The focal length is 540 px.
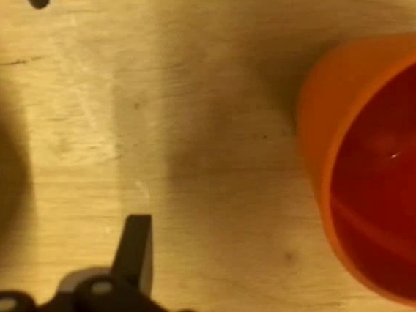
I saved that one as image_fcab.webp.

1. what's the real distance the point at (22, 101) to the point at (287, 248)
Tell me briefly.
I'd say 13.1 centimetres.
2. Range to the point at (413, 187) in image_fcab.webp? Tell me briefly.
Estimated at 20.7 centimetres.
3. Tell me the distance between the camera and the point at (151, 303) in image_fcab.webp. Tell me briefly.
Somewhere near 10.8 centimetres.
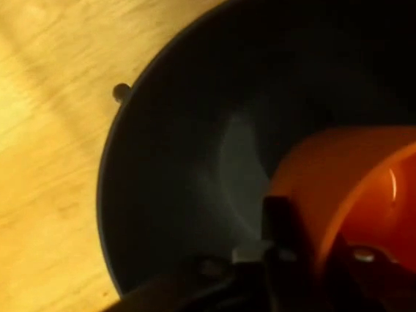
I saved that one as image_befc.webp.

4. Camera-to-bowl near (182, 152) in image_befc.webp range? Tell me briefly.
I'd estimate 22.9 centimetres.
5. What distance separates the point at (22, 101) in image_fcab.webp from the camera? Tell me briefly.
Depth: 22.6 centimetres.
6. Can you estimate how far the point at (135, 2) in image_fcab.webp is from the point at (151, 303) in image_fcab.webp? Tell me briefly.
Best guess: 14.4 centimetres.
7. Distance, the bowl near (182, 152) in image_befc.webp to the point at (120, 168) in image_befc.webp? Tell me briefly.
Straight line: 3.5 centimetres.
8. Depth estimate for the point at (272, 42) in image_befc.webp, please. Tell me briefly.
I'd estimate 21.1 centimetres.
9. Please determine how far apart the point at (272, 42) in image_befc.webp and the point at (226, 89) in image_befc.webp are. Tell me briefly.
Just about 2.8 centimetres.
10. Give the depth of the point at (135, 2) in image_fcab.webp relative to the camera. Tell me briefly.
The point at (135, 2) in image_fcab.webp sits about 21.8 centimetres away.
